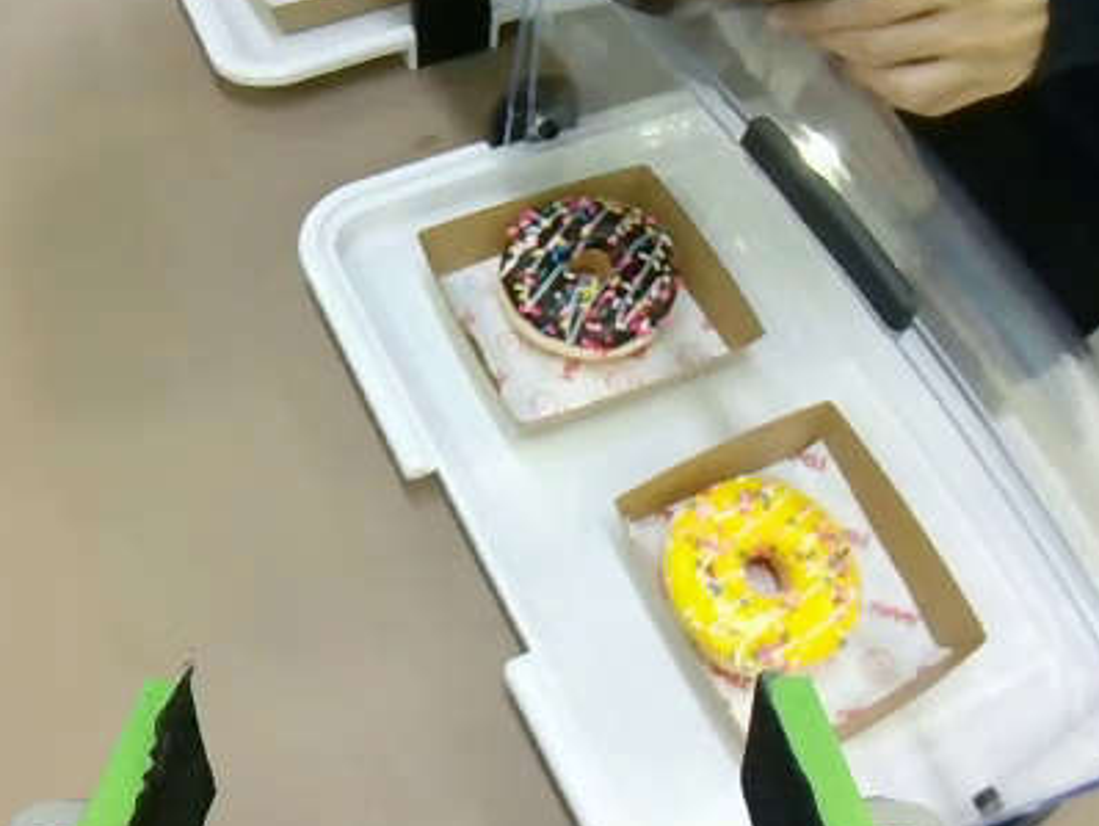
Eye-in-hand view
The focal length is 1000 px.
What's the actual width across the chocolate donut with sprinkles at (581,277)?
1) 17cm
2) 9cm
2
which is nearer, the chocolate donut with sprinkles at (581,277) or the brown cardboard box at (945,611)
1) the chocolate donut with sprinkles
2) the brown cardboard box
2
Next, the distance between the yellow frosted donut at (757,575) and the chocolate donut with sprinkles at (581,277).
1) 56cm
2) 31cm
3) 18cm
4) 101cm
3
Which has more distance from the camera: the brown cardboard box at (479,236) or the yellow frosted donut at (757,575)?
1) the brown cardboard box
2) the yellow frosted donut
1
